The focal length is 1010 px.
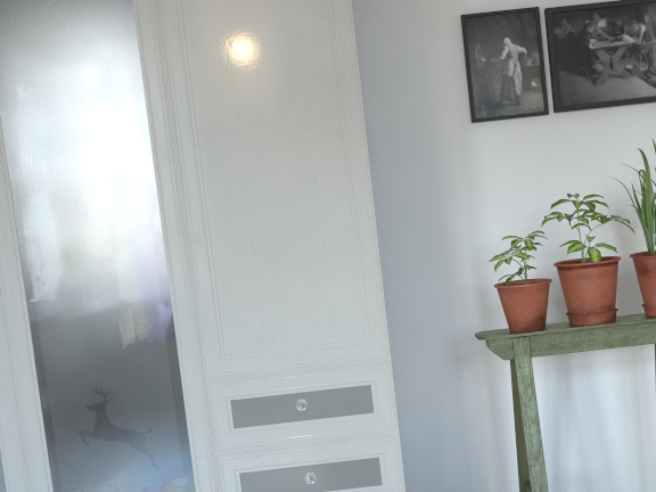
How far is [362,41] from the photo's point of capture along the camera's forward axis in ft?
10.7

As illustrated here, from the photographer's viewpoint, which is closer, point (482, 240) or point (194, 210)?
point (194, 210)

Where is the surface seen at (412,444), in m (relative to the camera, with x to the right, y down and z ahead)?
(0.28, 0.66, 3.31)

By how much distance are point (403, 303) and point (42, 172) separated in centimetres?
257

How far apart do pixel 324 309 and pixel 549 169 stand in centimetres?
109

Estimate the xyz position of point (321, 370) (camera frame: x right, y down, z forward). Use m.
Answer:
(-0.02, 0.32, 2.57)

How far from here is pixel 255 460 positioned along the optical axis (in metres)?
2.59

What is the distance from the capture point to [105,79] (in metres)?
5.37

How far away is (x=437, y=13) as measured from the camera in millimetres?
3254

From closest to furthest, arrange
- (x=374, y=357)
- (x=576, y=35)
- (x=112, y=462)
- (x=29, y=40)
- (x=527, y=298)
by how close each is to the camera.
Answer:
(x=374, y=357) < (x=527, y=298) < (x=576, y=35) < (x=112, y=462) < (x=29, y=40)

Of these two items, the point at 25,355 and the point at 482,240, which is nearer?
the point at 25,355

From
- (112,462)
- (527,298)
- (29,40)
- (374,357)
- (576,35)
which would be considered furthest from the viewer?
(29,40)

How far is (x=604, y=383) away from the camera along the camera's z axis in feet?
10.8

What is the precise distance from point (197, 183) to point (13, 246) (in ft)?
1.60

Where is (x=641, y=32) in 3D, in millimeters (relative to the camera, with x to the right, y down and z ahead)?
(1007, -686, 3211)

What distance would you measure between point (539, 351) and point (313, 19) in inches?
42.7

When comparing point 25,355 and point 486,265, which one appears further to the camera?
point 486,265

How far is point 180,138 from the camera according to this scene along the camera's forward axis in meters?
2.56

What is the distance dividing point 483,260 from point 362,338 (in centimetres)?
85

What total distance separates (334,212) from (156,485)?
2.62 m

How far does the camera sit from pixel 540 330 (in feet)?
9.07

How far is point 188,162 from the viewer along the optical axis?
2.56m

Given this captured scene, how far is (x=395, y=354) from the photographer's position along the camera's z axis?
3305 mm
